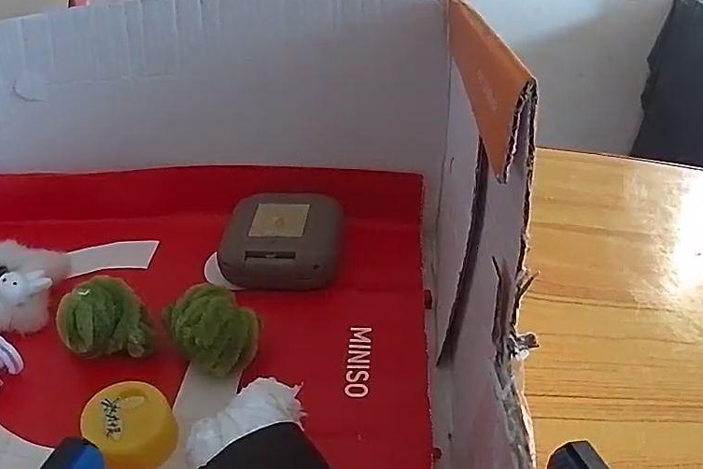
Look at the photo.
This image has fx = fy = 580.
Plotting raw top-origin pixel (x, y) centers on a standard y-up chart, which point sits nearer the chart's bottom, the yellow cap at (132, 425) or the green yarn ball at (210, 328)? the green yarn ball
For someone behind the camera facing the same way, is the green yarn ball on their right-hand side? no
